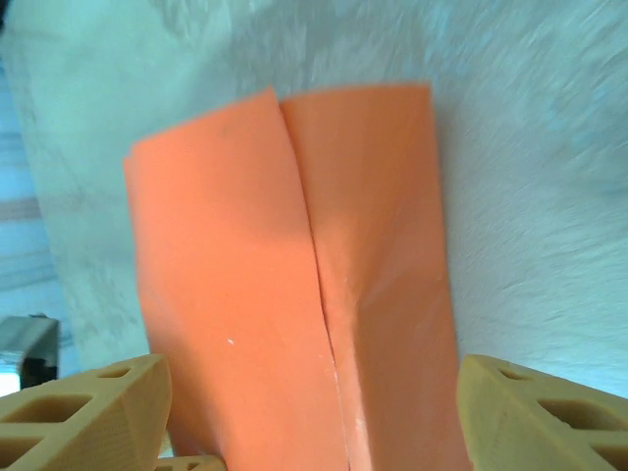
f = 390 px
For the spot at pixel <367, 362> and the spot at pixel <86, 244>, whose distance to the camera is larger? spot at pixel <86, 244>
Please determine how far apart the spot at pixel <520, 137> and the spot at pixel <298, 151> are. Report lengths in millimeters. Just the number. 81
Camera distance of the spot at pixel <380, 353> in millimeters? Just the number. 121
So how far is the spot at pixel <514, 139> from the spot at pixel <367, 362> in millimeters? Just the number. 92
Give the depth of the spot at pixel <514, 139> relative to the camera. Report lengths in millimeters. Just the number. 135
